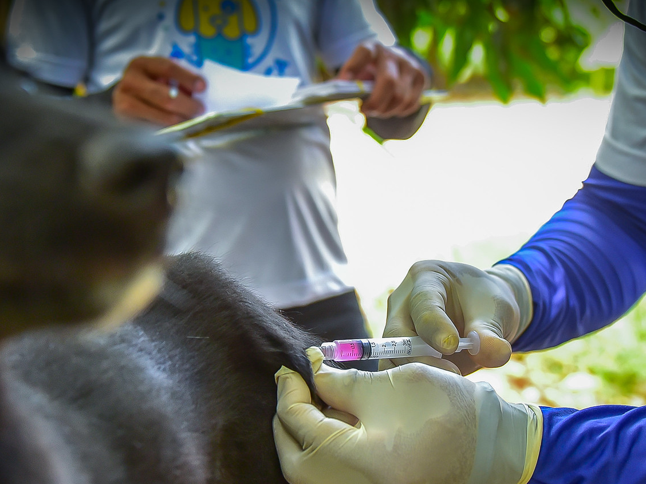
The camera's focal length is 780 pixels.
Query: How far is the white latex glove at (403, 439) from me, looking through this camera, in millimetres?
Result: ~495 mm
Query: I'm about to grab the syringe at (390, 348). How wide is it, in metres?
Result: ~0.016 m
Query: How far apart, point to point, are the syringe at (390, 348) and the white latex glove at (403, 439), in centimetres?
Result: ~10.6 cm
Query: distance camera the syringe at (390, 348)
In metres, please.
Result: ~0.585 m
